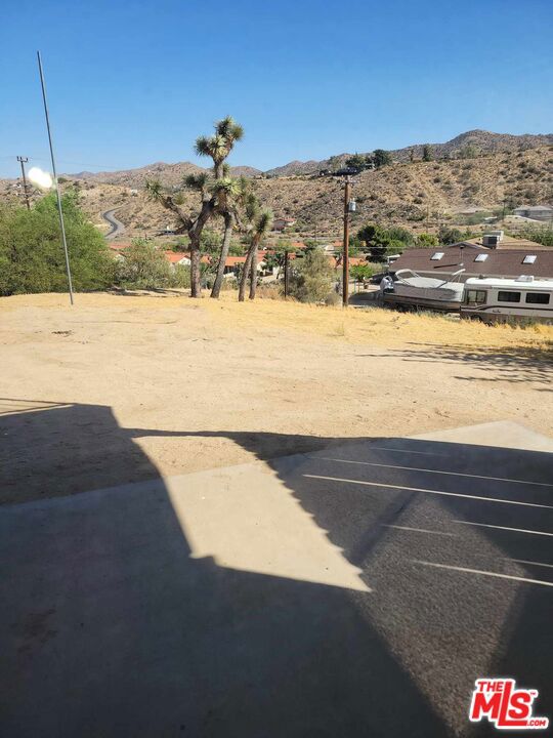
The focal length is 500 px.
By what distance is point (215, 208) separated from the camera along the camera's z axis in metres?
26.5

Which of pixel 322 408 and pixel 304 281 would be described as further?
pixel 304 281

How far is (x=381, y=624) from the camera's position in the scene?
356 centimetres

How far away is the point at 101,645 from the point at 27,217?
33.4 m

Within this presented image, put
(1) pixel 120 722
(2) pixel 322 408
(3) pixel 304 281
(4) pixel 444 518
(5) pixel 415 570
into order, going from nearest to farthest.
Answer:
(1) pixel 120 722 → (5) pixel 415 570 → (4) pixel 444 518 → (2) pixel 322 408 → (3) pixel 304 281

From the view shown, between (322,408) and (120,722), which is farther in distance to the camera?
(322,408)

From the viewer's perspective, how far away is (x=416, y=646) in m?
3.38

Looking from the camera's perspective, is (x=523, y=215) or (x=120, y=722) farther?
(x=523, y=215)

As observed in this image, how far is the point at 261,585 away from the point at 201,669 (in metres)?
0.92

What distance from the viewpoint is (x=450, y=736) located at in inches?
109

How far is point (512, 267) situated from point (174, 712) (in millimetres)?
35886

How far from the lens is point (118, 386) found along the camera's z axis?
32.9 feet

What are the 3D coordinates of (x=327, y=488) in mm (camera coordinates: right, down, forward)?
(580, 1364, 5676)

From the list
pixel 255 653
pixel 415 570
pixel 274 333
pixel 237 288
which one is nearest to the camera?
pixel 255 653

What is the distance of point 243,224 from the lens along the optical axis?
28172 millimetres

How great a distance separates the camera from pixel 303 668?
10.3 ft

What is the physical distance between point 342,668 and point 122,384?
804cm

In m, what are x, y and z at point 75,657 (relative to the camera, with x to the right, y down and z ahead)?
(-1.31, 1.88, 3.23)

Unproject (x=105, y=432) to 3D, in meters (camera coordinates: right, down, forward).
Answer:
(-2.55, 0.94, 7.44)

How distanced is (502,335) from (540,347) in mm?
3150

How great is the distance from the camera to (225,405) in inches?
352

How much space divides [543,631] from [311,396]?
631 cm

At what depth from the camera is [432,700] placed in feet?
9.73
